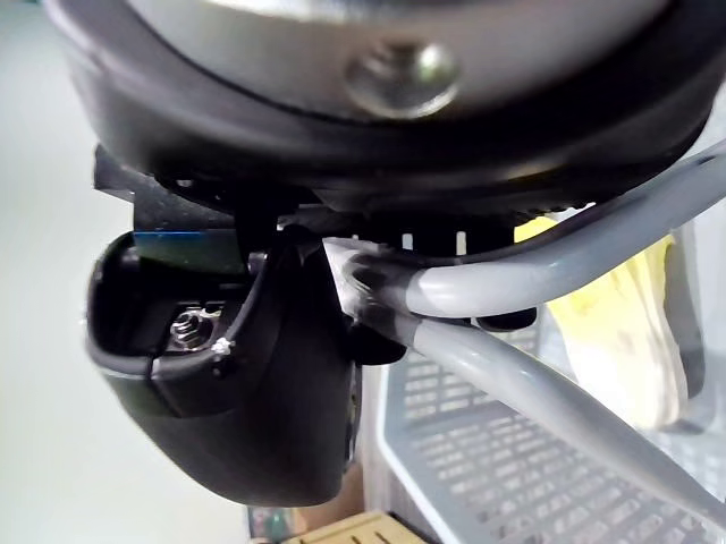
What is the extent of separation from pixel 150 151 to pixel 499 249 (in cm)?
6.2

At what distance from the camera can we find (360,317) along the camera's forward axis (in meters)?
0.085

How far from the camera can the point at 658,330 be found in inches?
7.78

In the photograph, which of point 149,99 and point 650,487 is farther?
point 650,487

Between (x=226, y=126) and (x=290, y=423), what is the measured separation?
53 millimetres

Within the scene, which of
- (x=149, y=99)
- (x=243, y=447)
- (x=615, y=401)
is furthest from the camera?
(x=615, y=401)

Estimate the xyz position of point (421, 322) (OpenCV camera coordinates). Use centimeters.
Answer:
(1.2, 1.0, 7.6)

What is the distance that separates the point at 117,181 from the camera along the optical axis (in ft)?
0.194

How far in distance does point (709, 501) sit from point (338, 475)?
100 millimetres

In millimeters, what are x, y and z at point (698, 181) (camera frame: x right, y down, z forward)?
(62, -18, 63)

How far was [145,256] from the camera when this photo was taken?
6.1 centimetres

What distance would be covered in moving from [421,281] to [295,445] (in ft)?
0.140

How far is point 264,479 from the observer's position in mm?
72

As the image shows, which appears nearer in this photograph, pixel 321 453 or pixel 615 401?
pixel 321 453

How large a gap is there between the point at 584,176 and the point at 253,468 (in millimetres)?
79

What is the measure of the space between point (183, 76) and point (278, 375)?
0.047 m

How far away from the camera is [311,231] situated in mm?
70

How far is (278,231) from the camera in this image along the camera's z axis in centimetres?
6.5

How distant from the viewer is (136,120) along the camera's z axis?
1.79 inches

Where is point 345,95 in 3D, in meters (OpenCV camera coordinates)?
(-0.003, -0.023, 0.043)

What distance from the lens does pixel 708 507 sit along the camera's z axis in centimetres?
8.7

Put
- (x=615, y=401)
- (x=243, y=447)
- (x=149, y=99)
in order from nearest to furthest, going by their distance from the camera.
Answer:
(x=149, y=99) < (x=243, y=447) < (x=615, y=401)

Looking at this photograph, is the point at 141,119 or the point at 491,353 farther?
the point at 491,353
